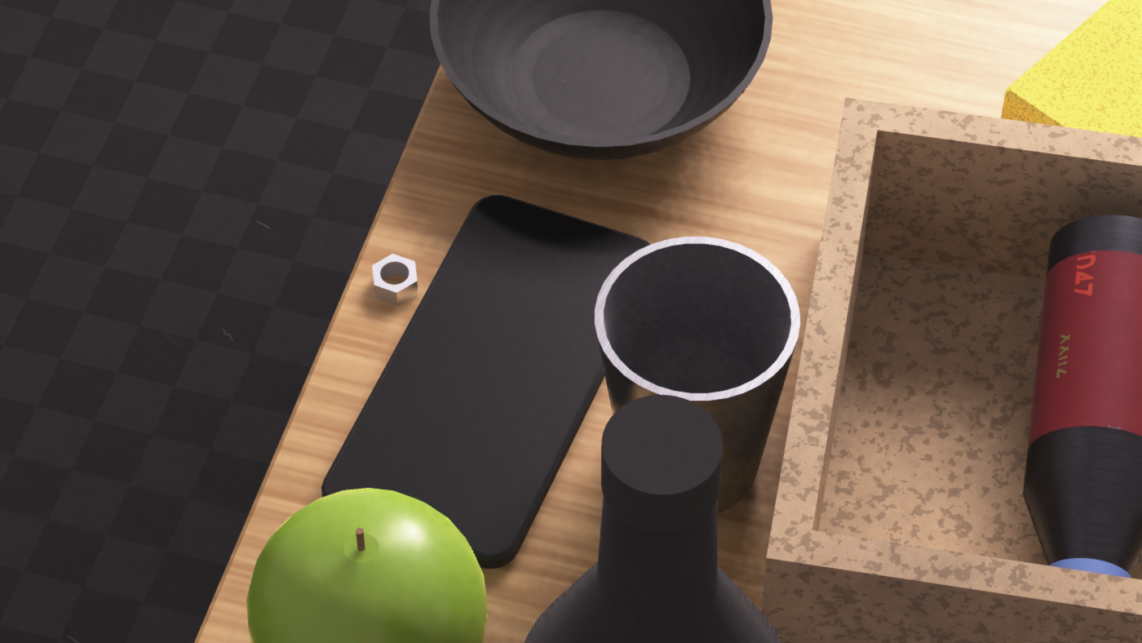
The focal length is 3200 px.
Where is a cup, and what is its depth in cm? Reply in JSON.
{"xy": [702, 340], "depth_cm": 113.4}
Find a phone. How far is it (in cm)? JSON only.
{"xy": [490, 374], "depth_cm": 116.3}
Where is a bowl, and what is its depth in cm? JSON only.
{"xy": [601, 68], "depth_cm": 125.7}
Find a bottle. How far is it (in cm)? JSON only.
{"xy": [1089, 400], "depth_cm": 108.8}
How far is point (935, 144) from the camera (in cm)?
114.6
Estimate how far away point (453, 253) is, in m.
1.196
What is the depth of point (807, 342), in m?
1.088
